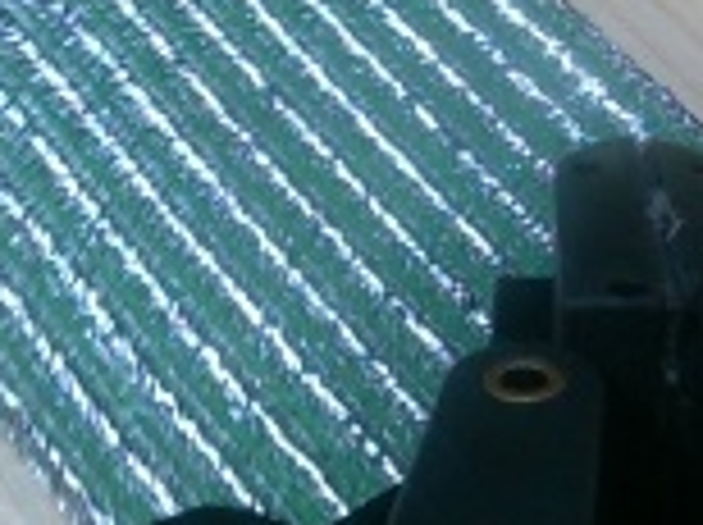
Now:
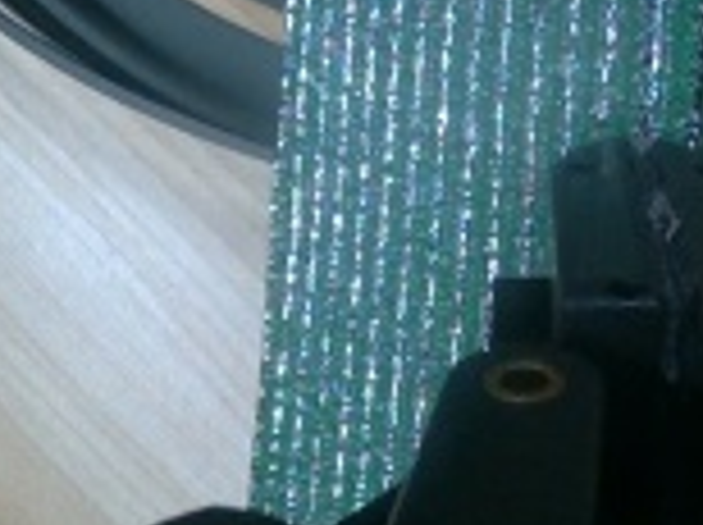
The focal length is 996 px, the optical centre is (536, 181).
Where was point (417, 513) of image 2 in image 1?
on the gripper
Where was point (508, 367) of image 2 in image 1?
on the gripper
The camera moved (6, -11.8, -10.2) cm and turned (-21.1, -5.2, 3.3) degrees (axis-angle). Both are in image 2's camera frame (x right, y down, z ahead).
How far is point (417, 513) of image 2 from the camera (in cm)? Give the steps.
Same point in image 1: it moves with the camera, so can't triangulate
Depth by eye ≈ 6.0 cm
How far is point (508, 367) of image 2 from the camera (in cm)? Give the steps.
Same point in image 1: it moves with the camera, so can't triangulate
Depth by eye ≈ 7.6 cm
